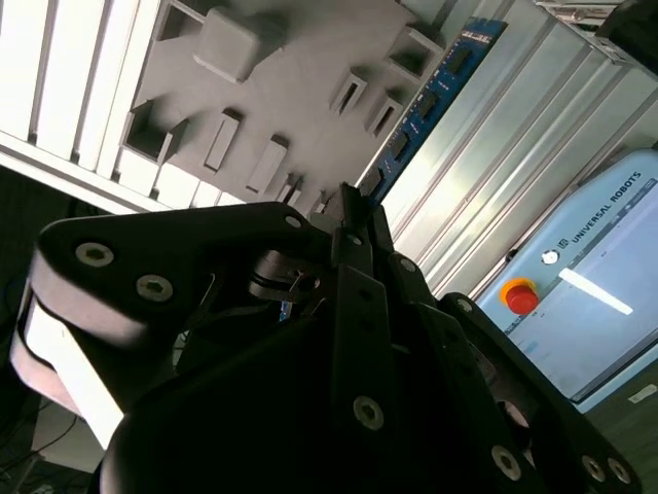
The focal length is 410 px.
> Please work out how wide the red button at <521, 301> is. In mm, please.
around 28 millimeters
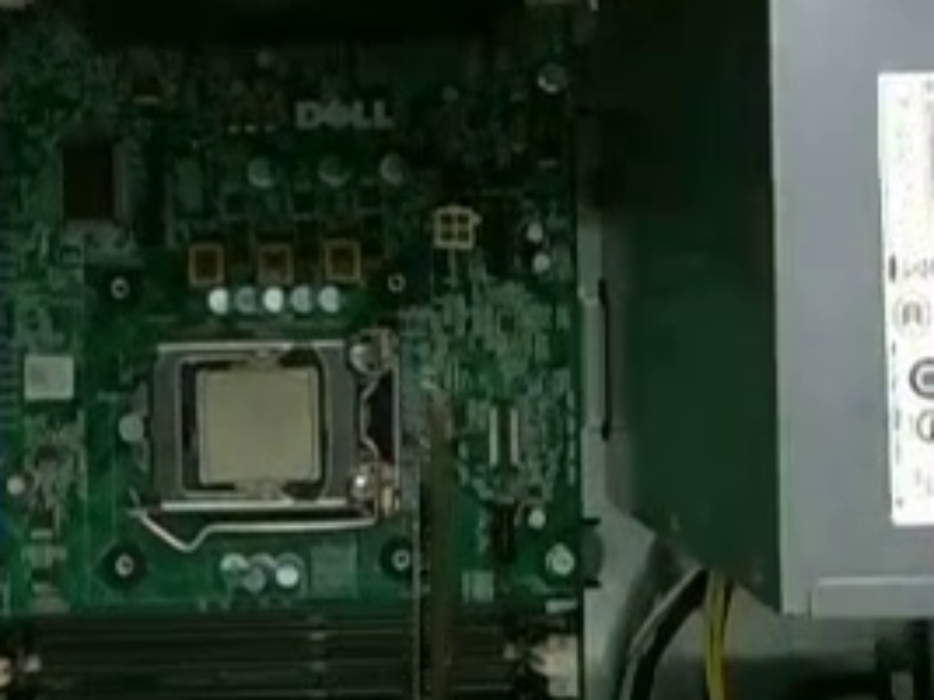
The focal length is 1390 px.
> Please work out how wide the CPU socket at <271, 432> is. In mm, please.
around 65 millimeters
